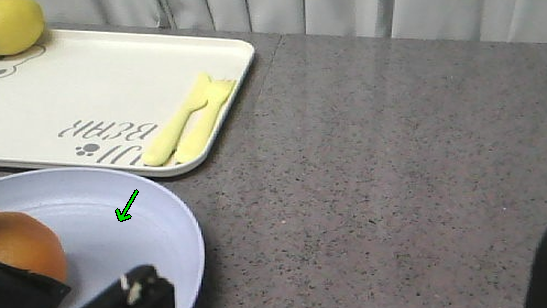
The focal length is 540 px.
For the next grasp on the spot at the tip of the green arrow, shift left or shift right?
Left

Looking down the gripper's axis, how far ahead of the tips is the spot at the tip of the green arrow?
Roughly 0.252 m

